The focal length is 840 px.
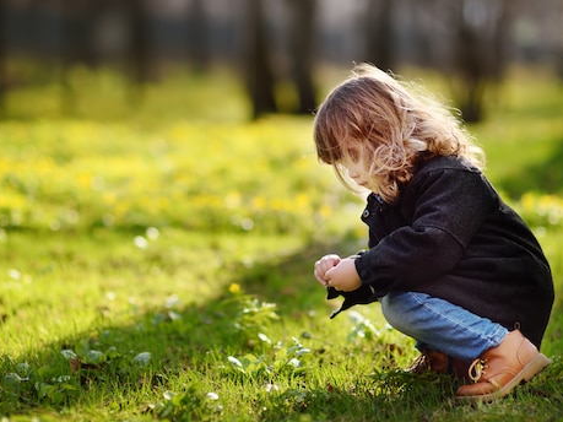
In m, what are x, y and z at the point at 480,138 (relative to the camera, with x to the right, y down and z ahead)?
(3.79, -1.39, 16.03)

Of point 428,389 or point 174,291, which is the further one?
point 174,291

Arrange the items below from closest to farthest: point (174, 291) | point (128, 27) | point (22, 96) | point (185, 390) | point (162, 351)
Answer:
point (185, 390) → point (162, 351) → point (174, 291) → point (22, 96) → point (128, 27)

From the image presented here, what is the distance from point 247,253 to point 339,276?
3.44m

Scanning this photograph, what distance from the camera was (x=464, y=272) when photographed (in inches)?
130

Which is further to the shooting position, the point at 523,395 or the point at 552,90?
the point at 552,90

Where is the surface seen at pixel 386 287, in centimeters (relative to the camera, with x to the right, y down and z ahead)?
(41, 30, 326)

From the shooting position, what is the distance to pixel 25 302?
4.92 metres

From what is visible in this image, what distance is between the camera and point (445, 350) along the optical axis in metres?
3.36

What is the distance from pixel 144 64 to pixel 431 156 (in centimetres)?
3347

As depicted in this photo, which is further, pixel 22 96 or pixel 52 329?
pixel 22 96

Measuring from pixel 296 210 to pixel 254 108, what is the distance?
14.1m

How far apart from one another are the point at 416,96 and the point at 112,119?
73.8 ft

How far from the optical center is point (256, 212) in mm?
7957

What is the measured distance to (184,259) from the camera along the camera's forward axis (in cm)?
642

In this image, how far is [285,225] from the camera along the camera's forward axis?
767 centimetres

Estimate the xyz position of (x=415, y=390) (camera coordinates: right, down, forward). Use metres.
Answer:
(0.54, 0.73, 3.42)

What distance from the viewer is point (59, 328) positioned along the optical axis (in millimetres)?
4407

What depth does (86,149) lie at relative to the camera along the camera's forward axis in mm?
12768

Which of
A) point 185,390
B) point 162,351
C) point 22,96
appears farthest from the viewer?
point 22,96

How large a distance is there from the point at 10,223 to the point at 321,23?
1952 inches

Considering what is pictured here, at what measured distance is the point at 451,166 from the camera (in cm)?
330

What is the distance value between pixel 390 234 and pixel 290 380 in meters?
0.82
